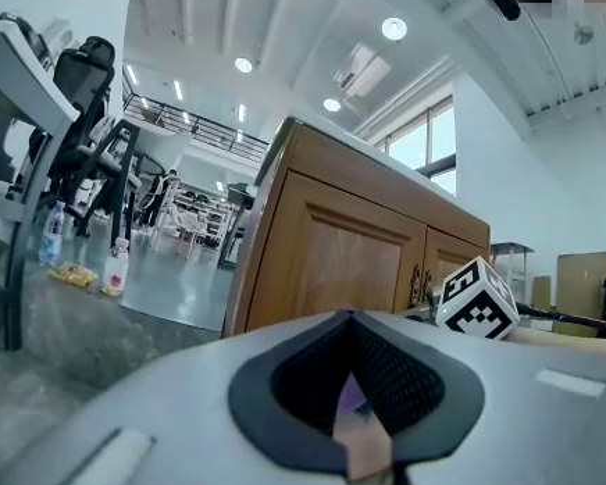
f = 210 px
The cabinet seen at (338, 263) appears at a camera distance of 30.3 centimetres.
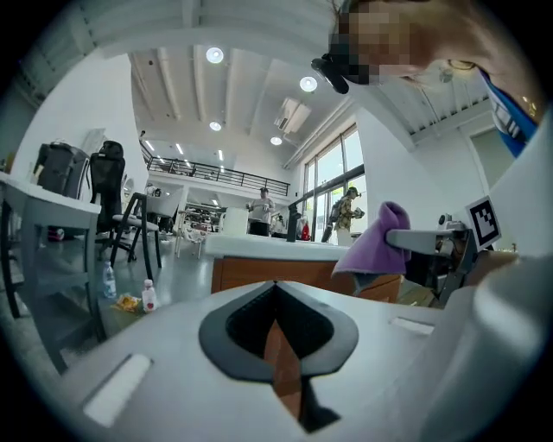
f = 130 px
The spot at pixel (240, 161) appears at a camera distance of 596.9 centimetres.
